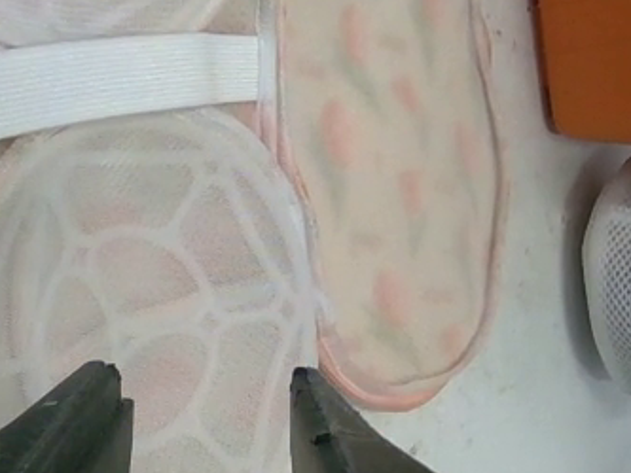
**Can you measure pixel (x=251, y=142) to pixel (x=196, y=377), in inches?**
3.2 in

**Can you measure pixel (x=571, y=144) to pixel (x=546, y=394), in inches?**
6.2 in

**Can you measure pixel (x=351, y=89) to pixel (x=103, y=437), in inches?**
10.5 in

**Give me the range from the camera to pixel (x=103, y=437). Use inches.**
4.6 in

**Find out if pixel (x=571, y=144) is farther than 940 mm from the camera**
no

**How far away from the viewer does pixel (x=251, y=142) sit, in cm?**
27.9 cm

